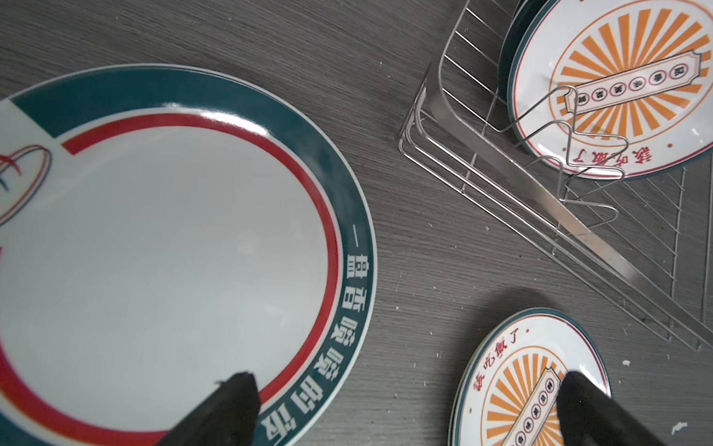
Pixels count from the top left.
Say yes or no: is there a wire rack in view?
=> Yes, at the upper right.
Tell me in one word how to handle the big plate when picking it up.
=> Gently
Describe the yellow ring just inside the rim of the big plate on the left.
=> The ring just inside that plate's rim is red, not yellow.
Which of the two, point [617, 362] or point [220, 228], is further from the camera?
=> Point [617, 362], I'd say.
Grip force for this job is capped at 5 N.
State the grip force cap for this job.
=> The grip force is capped at 5 N.
